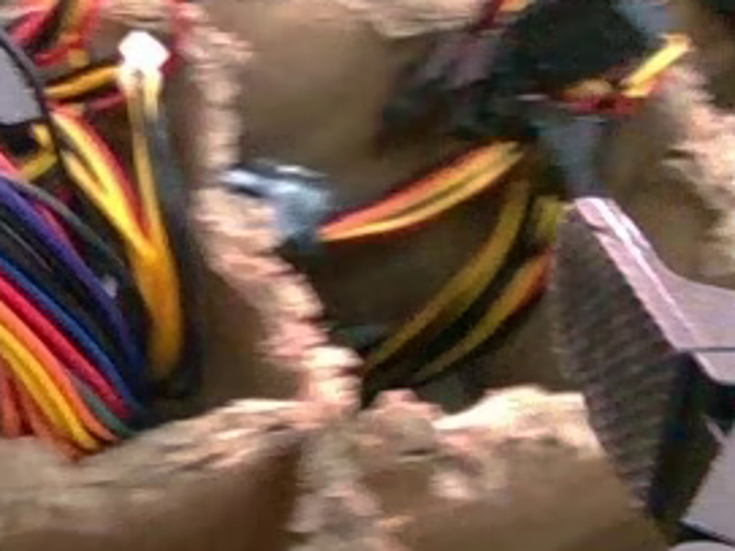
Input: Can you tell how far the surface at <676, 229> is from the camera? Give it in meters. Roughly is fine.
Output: 0.24 m
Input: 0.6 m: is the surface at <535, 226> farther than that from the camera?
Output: nope
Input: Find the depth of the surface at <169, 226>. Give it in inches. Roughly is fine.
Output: 7 in
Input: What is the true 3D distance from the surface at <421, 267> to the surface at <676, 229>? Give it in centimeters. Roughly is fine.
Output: 5 cm
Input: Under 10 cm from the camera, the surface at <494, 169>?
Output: nope
